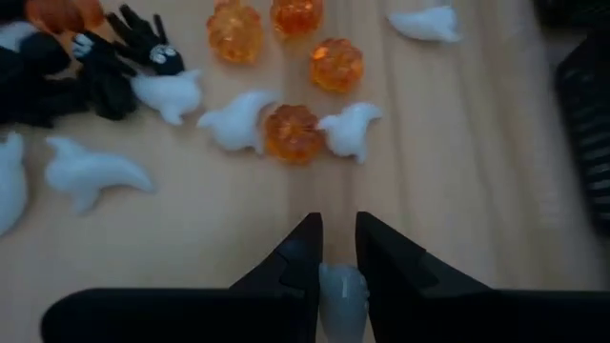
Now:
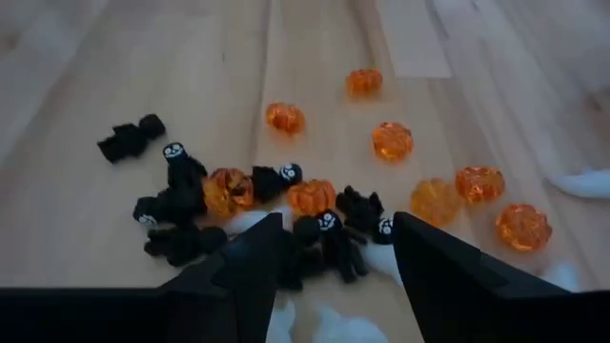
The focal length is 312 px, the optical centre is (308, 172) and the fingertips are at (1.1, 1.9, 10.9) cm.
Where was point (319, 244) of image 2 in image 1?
[71, 73]
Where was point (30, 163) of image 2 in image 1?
out of view
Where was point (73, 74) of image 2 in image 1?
out of view
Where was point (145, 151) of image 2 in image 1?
out of view
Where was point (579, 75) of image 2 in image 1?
out of view
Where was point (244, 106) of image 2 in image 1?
out of view
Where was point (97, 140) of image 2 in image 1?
out of view
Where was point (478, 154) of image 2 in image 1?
out of view
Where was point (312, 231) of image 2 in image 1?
[43, 52]
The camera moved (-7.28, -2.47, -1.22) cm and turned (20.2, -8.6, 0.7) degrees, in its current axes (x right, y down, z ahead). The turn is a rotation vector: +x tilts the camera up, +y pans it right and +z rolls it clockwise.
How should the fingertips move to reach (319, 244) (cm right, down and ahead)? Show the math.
Same point in image 1: (71, 73)
Lens distortion: small
Without the rotation = (71, 73) rotated by (-20.2, 8.6, -0.7) degrees = (145, 192)
Shift in x = 145 − 319 = -174 px
Pixels from centre = 145 − 308 = -163 px
Depth = (focal length × move right − pixels from centre × move ahead) / shift = (312 × (-7.28) − (-163) × (-1.22)) / (-174) = (-2271.36 − 198.86) / (-174) = -2470.22 / (-174) = 14.2 cm
Right of the camera = (x − centre x) × depth / focal length = (319 − 308) × 14.2 / 312 = 0.5 cm
Down from the camera = (y − centre y) × depth / focal length = (244 − 172) × 14.2 / 312 = 3.3 cm
Offset = (right, down, depth) − fingertips = (0.5, 3.3, 14.2) − (1.1, 1.9, 10.9) = (-0.6, 1.4, 3.3) cm
Between the fingers? no
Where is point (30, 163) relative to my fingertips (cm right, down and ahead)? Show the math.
Same point in image 1: out of view, so can't triangulate
Depth ≈ 17.6 cm
Right of the camera ≈ -15.9 cm
Down from the camera ≈ -0.5 cm
Offset = (right, down, depth) − fingertips = (-15.9, -0.5, 17.6) − (1.1, 1.9, 10.9) = (-17.0, -2.4, 6.7) cm
Between the fingers? no
